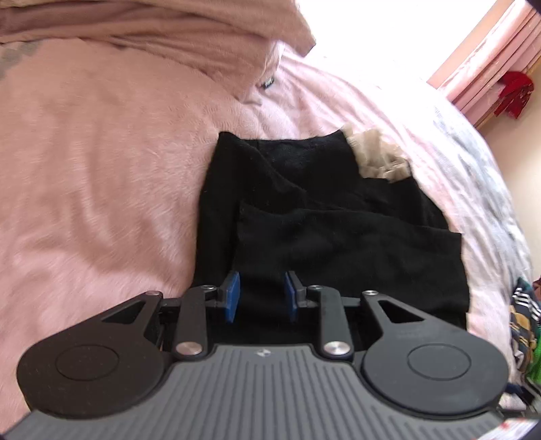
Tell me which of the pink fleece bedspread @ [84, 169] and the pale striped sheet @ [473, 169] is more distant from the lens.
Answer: pale striped sheet
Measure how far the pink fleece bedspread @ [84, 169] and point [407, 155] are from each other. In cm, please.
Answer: 51.2
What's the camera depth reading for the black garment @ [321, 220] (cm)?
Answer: 23.5
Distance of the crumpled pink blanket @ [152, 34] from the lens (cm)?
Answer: 29.0
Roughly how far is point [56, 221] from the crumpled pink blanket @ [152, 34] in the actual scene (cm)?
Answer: 31.3
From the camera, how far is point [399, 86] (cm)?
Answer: 63.2
